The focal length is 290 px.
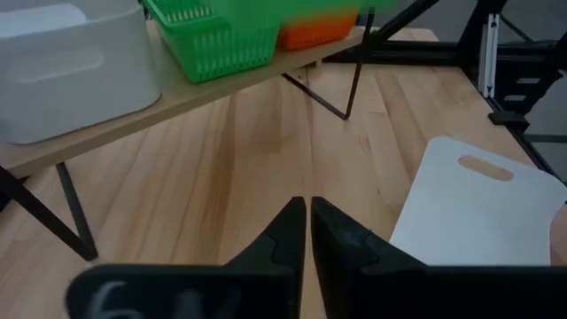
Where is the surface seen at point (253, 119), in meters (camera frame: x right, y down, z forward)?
(-0.052, -0.071, 0.475)

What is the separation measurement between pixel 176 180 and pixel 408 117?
38.8cm

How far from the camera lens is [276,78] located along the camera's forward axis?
1.832 ft

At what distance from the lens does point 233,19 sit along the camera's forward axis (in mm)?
246

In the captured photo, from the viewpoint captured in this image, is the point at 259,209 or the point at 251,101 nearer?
the point at 259,209

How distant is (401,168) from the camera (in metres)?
0.414

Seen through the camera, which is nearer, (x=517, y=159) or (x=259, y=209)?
(x=259, y=209)

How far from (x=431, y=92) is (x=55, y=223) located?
596mm

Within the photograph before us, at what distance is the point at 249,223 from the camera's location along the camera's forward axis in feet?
1.136

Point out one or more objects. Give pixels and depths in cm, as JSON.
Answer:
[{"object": "shelf", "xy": [204, 89], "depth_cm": 27.6}]

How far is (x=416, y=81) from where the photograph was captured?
569 millimetres

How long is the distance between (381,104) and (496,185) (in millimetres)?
229

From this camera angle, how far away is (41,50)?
0.180m

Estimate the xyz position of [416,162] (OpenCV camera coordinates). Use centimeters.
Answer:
(19.4, 0.1, 42.3)

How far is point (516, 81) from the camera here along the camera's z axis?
0.625 metres

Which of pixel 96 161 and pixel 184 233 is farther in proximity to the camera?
pixel 96 161

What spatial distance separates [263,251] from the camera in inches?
2.54

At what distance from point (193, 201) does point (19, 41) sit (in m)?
0.233
